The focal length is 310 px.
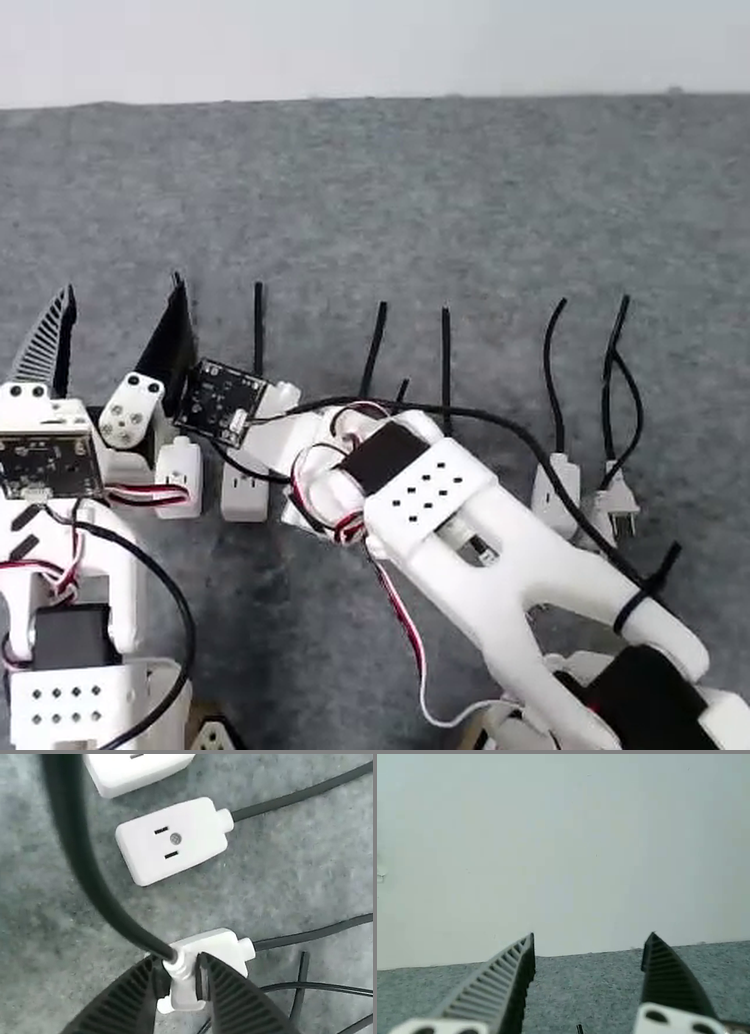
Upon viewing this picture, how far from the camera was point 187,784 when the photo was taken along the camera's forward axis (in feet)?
0.563

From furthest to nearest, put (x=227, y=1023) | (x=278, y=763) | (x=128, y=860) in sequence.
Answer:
(x=278, y=763) → (x=128, y=860) → (x=227, y=1023)

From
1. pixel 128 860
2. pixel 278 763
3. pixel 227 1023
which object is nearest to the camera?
pixel 227 1023

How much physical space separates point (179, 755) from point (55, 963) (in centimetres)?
12.2

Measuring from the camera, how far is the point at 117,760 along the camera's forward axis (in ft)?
0.471

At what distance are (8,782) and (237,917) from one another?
0.136m

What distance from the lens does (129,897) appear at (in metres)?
0.169

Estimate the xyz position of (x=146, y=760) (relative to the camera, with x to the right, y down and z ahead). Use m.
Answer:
(-0.018, -0.061, 0.146)

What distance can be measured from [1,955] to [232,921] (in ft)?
0.399

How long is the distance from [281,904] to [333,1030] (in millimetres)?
88

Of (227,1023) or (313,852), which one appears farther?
(313,852)

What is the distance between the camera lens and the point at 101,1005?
91 millimetres

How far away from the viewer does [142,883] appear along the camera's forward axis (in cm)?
15.2

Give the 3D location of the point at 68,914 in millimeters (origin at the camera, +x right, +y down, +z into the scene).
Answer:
(-61, 11, 165)

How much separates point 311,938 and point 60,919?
0.143 metres

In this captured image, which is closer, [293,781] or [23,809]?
[23,809]

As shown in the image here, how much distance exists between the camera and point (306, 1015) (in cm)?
18.7

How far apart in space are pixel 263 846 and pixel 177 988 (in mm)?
100

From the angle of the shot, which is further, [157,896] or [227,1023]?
[157,896]

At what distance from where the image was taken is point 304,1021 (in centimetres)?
18.7

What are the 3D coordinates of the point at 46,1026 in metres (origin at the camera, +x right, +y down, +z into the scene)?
(-0.073, 0.069, 0.165)

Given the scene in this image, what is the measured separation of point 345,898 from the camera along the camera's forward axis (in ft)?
0.619

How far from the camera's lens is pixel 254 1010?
91 millimetres
